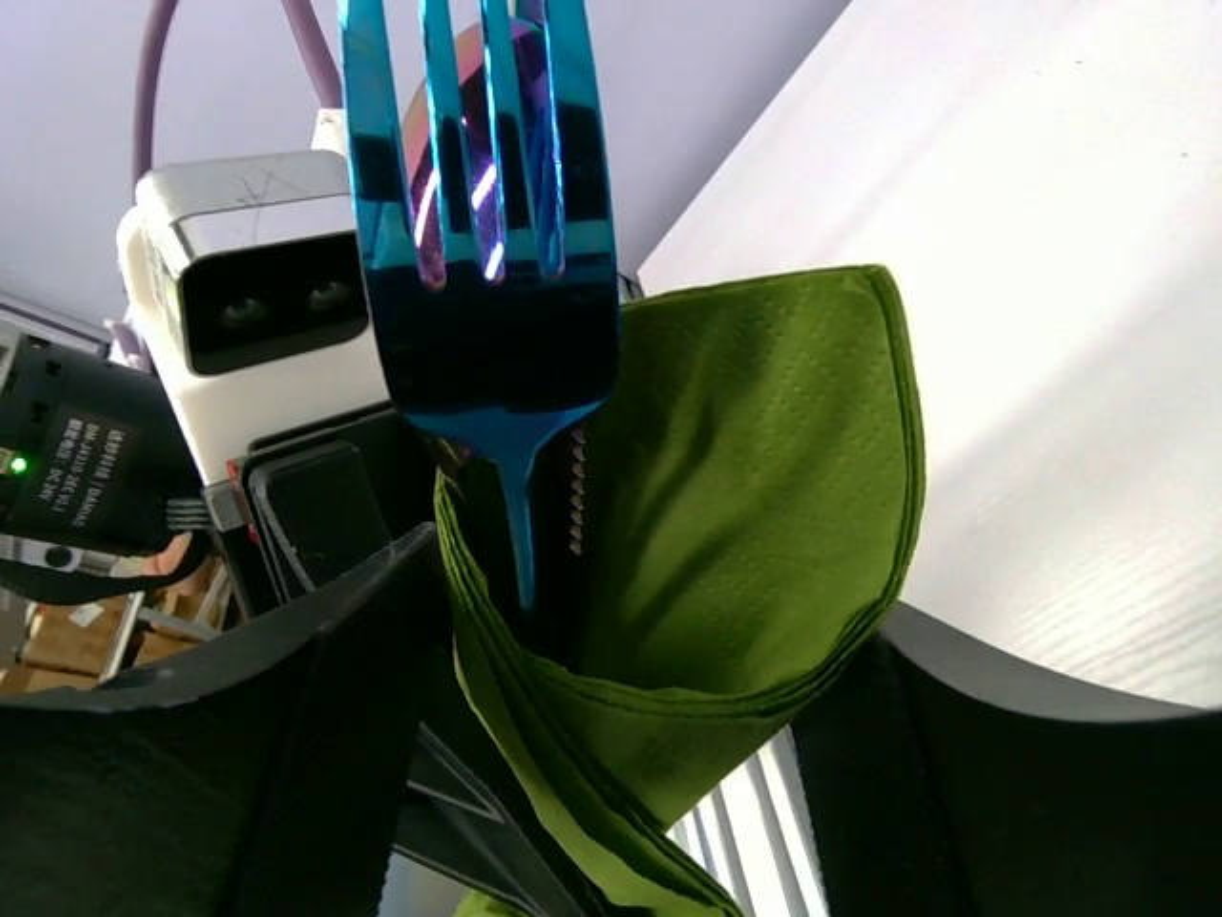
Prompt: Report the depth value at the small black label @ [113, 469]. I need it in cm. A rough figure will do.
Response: 20 centimeters, roughly.

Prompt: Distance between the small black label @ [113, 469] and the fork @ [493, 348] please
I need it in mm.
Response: 164 millimeters

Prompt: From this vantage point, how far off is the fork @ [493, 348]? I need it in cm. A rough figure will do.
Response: It's 9 centimeters away.

